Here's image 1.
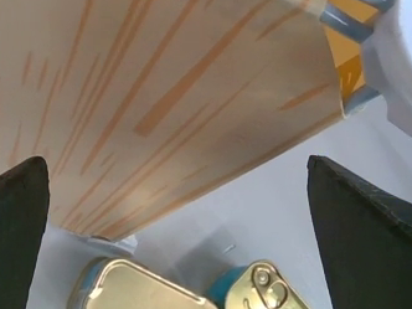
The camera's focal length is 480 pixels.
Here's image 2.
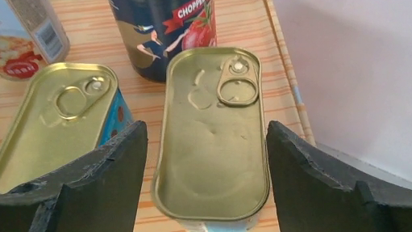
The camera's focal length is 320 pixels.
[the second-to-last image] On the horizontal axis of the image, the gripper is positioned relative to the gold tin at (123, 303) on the right.
